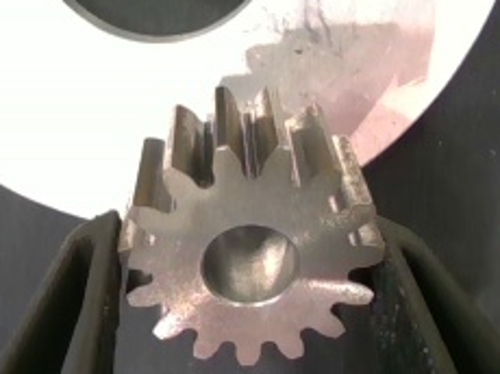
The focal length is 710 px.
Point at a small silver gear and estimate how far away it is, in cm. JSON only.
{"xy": [285, 196], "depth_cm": 10.3}
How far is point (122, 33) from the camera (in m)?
0.147
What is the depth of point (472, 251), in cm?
17.6
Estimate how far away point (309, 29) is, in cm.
14.3
